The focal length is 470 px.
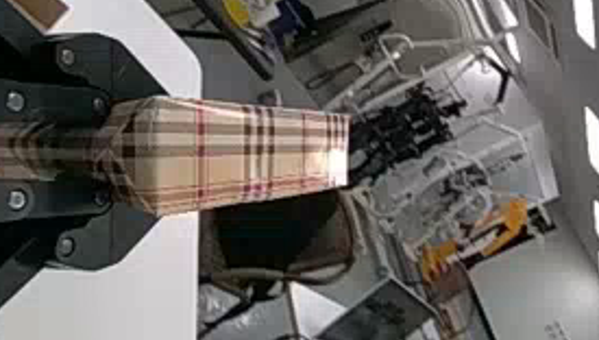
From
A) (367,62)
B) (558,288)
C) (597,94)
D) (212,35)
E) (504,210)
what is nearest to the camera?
(212,35)

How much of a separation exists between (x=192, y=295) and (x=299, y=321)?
529 mm

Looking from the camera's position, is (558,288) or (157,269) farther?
(558,288)

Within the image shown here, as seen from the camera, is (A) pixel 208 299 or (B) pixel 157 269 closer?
(B) pixel 157 269

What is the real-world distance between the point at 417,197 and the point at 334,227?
3.595 meters

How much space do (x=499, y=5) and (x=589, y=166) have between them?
97.80 inches

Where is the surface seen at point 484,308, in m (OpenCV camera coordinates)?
(3.551, 2.665, 8.769)

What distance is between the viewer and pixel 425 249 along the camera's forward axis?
21.141 feet

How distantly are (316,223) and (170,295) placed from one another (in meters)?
0.846

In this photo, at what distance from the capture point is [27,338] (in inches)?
17.08

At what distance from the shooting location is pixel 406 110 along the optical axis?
305.8cm

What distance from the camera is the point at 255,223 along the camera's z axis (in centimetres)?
146.9

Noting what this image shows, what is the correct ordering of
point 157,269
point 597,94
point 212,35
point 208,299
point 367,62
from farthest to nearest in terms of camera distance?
point 597,94
point 367,62
point 208,299
point 212,35
point 157,269

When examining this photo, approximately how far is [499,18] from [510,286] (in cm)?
518.9

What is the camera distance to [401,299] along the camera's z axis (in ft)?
3.810

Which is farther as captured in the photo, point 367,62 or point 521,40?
point 521,40

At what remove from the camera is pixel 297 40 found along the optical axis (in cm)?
495.4

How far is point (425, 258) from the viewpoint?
635.9 centimetres

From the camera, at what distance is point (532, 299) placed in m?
8.457

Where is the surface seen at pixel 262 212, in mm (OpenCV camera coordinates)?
(-105, 126, 1461)

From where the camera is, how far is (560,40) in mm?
4702

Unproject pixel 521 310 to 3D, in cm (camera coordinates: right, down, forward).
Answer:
(418.2, 266.5, 851.2)

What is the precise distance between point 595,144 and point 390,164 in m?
3.351
